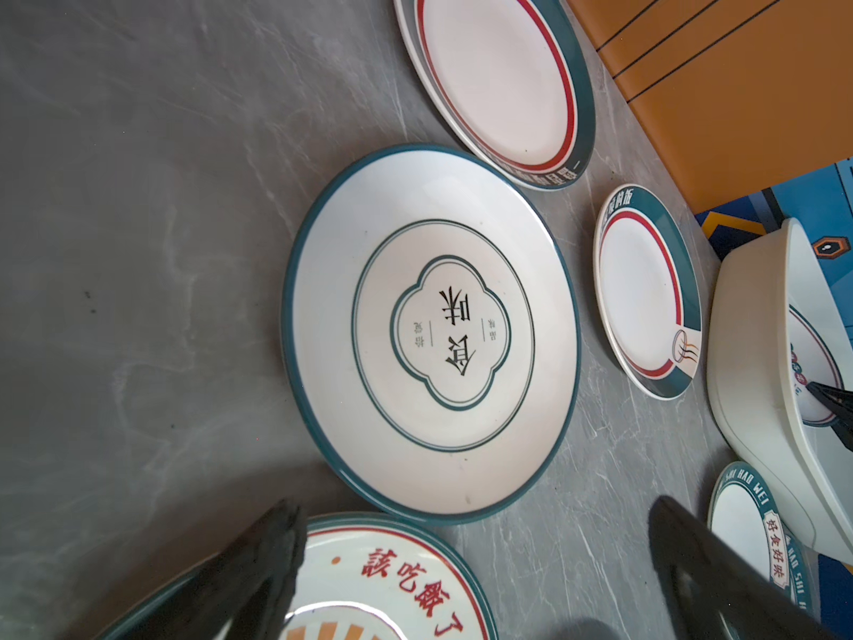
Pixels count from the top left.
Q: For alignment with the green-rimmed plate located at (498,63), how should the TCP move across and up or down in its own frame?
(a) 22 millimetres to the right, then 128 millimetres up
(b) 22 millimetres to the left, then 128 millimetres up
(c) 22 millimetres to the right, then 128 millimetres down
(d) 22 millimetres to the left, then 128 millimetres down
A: a
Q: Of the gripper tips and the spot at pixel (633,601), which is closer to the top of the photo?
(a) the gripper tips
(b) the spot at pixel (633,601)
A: a
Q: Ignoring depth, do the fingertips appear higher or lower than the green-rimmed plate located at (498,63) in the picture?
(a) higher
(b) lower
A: b
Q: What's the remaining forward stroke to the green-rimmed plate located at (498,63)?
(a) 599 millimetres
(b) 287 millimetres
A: b
